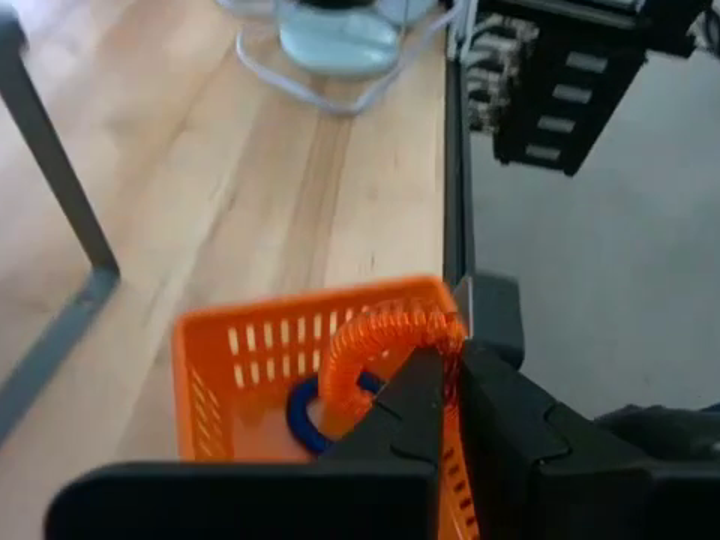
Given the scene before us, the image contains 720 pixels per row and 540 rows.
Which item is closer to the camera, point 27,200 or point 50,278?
point 50,278

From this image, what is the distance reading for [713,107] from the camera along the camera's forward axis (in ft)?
6.397

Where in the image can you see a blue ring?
(309, 425)

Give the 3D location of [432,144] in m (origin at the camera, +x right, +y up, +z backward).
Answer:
(0.056, 0.096, -0.369)

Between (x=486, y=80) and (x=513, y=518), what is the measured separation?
0.613 meters

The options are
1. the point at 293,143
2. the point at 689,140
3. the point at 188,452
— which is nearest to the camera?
the point at 188,452

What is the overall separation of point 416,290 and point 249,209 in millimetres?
139

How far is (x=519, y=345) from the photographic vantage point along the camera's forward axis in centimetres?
20.5

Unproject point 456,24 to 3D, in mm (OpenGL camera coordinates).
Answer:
(91, 230, -449)

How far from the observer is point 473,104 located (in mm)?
612

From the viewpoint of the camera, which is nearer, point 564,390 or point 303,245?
point 303,245

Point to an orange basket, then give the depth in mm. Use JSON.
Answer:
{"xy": [245, 392], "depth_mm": 224}

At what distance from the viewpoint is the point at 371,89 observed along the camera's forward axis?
1.312 ft

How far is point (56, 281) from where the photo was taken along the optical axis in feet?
0.861

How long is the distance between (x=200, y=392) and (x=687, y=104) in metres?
2.397

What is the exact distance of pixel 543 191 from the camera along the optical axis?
4.904 feet

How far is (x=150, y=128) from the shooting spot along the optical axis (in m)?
0.341

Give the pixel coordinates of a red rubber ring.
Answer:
(374,338)

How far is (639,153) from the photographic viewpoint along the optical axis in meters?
1.679

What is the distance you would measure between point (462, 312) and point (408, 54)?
0.993ft
